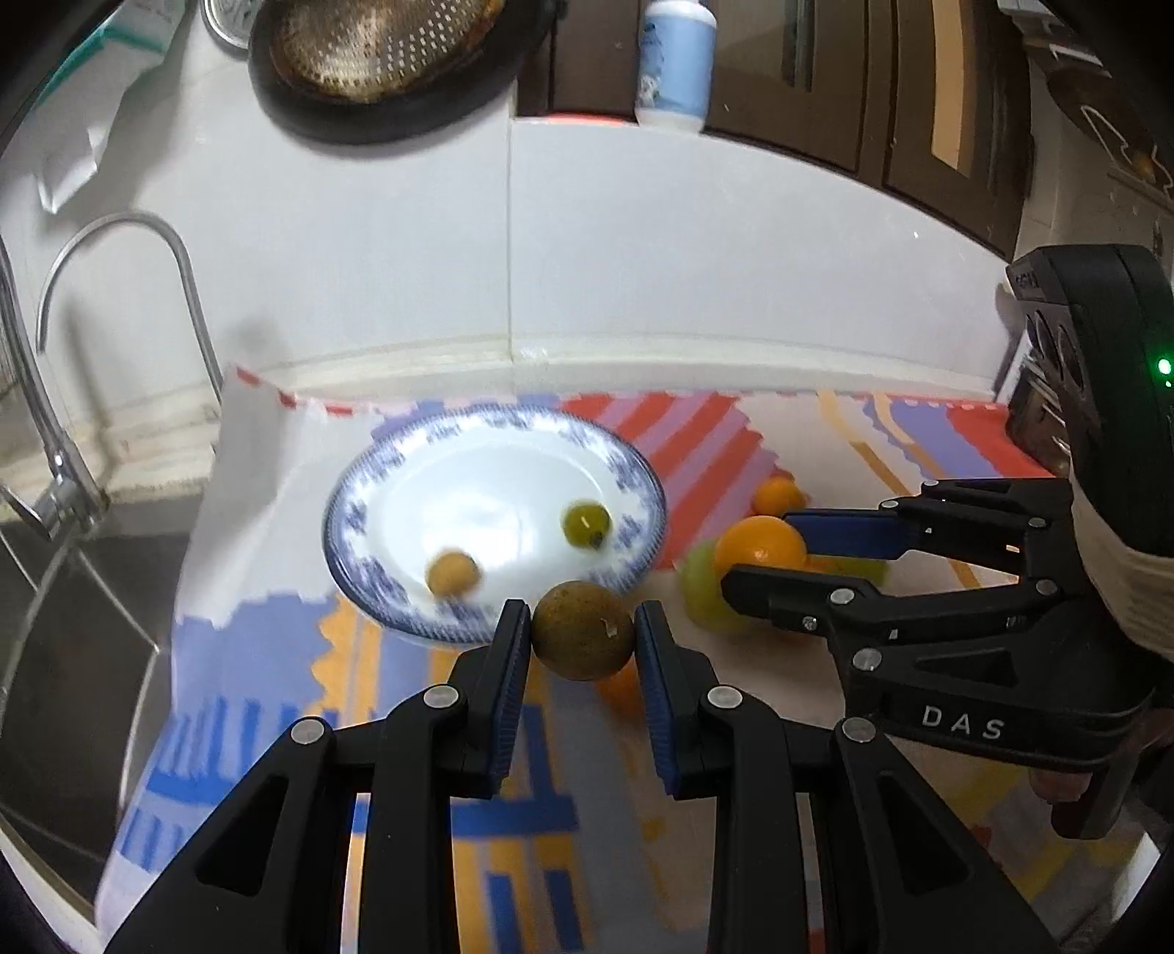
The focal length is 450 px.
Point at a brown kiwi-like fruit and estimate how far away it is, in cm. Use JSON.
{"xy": [585, 634], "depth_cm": 10.8}
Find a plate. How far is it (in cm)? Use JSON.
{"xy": [486, 481], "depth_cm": 30.6}
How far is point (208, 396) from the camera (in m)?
0.319
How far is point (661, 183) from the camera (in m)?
0.288
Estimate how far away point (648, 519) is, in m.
0.274
